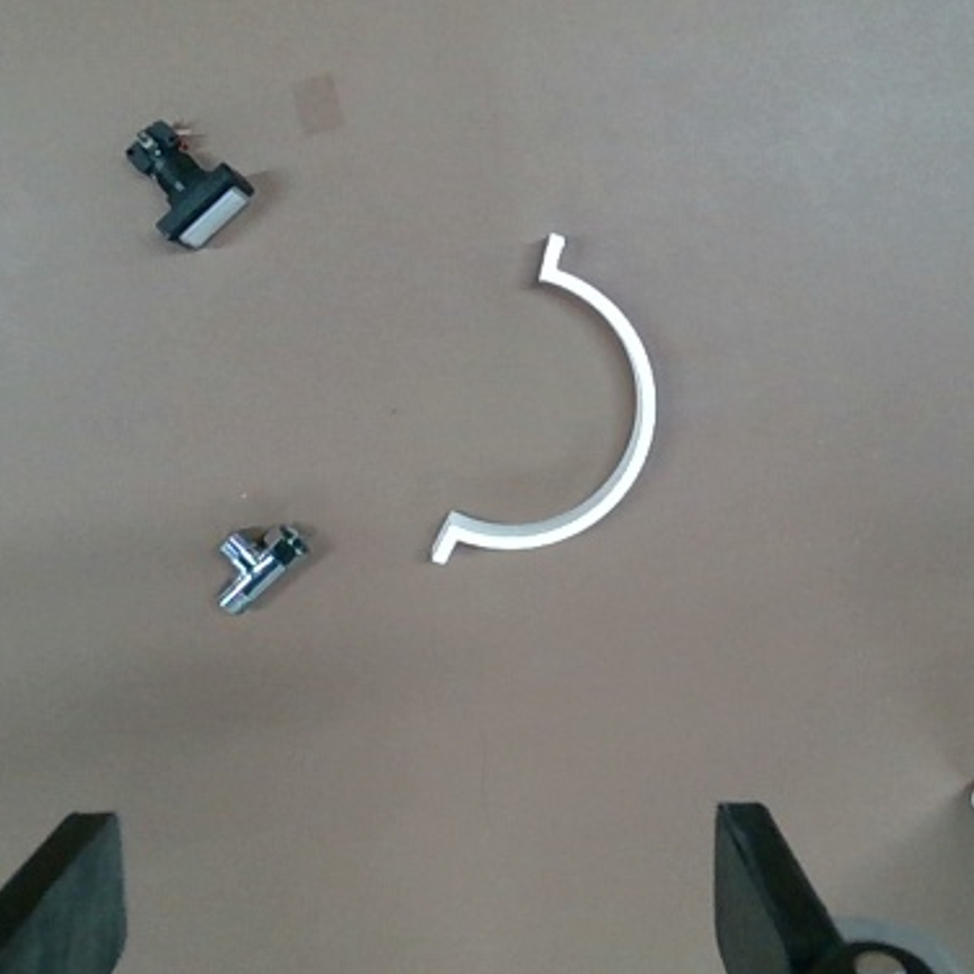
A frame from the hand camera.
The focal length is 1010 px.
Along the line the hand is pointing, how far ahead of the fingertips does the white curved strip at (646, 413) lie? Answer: 40.7 centimetres
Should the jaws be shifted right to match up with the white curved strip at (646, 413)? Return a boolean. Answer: true
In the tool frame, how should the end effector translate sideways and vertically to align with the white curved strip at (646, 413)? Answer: right: 9.9 centimetres and up: 4.8 centimetres
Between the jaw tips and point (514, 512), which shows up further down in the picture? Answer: the jaw tips
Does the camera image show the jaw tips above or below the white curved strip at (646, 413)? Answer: below
